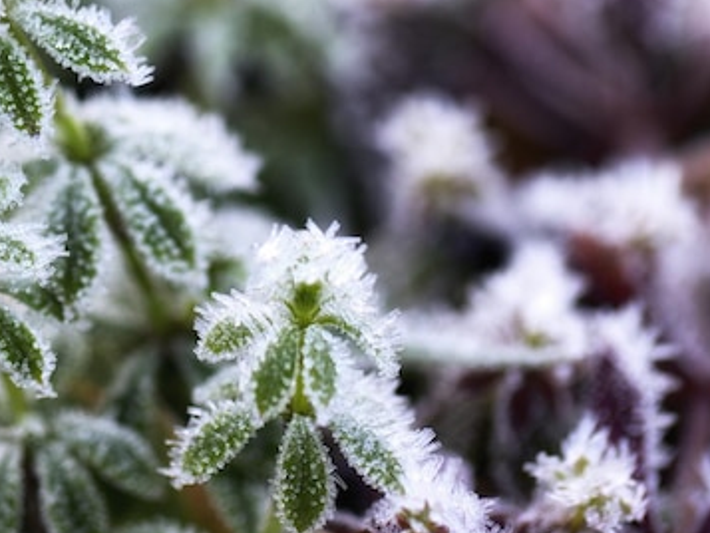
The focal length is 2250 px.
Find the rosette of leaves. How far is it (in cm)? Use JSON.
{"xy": [301, 376], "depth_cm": 15.6}
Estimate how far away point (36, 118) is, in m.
0.158
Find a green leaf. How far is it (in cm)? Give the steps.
Location: (76, 239)
Edges: (72, 315), (78, 168)
Span in the image = sqrt((78 - 72)**2 + (315 - 168)**2) = 147 px
Actual span ~ 1.1 cm
Depth = focal length * actual span / span in the image = 2250 * 1.1 / 147 = 16.8 cm
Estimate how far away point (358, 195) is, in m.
0.227
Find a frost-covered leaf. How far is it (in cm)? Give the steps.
Location: (176, 140)
Edges: (82, 104), (257, 176)
Span in the image = sqrt((257 - 82)**2 + (176 - 104)**2) = 189 px
Actual span ~ 1.5 cm
Depth = focal length * actual span / span in the image = 2250 * 1.5 / 189 = 17.9 cm
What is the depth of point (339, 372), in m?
0.156
